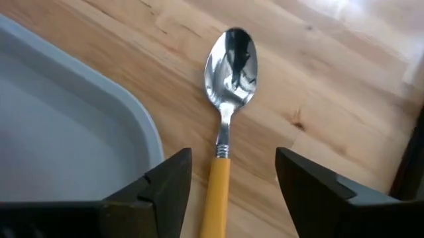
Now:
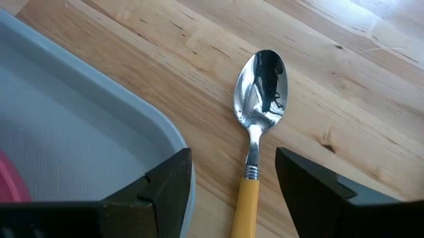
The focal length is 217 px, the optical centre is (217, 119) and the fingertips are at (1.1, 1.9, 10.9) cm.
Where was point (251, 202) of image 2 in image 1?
[222, 182]
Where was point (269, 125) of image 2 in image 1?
[240, 104]
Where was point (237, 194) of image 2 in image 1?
[208, 173]
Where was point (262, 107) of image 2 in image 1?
[233, 86]
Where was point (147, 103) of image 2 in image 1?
[118, 85]
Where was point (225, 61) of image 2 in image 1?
[195, 40]
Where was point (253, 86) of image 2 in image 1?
[223, 66]
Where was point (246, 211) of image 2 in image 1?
[217, 193]
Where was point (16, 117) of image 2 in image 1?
out of view
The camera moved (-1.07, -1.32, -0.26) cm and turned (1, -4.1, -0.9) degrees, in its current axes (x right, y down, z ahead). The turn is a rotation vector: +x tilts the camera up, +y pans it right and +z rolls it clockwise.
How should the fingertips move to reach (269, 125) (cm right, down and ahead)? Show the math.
Same point in image 1: (240, 104)
Lens distortion: small
With the camera's turn undone = (240, 104) rotated by (-1, 4.1, 0.9) degrees = (256, 108)
Disparity in y = 108 - 125 = -17 px
Pixels from centre = 108 - 119 = -11 px
Depth = (focal length * move down - pixels from centre * move ahead) / disparity = (217 * (-1.32) - (-11) * (-0.26)) / (-17) = (-286.44 - 2.86) / (-17) = -289.3 / (-17) = 17.0 cm
Right of the camera = (x - centre x) * depth / focal length = (269 - 217) * 17.0 / 217 = 4.1 cm
Down from the camera = (y - centre y) * depth / focal length = (125 - 119) * 17.0 / 217 = 0.5 cm
From the fingertips = (right, down, depth) - fingertips = (4.1, 0.5, 17.0) - (1.1, 1.9, 10.9) = (3.0, -1.4, 6.1) cm
Between the fingers? no
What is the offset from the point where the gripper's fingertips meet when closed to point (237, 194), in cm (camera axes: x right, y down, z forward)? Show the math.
Same point in image 1: (208, 173)
Lens distortion: small
With the camera's turn undone = (208, 173) rotated by (-1, 4.1, 0.9) degrees = (223, 177)
Disparity in y = 177 - 194 = -17 px
Pixels from centre = 177 - 119 = 58 px
Depth = (focal length * move down - pixels from centre * move ahead) / disparity = (217 * (-1.32) - 58 * (-0.26)) / (-17) = (-286.44 - (-15.08)) / (-17) = -271.36 / (-17) = 16.0 cm
Right of the camera = (x - centre x) * depth / focal length = (237 - 217) * 16.0 / 217 = 1.5 cm
Down from the camera = (y - centre y) * depth / focal length = (194 - 119) * 16.0 / 217 = 5.5 cm
From the fingertips = (right, down, depth) - fingertips = (1.5, 5.5, 16.0) - (1.1, 1.9, 10.9) = (0.4, 3.6, 5.1) cm
Between the fingers? no
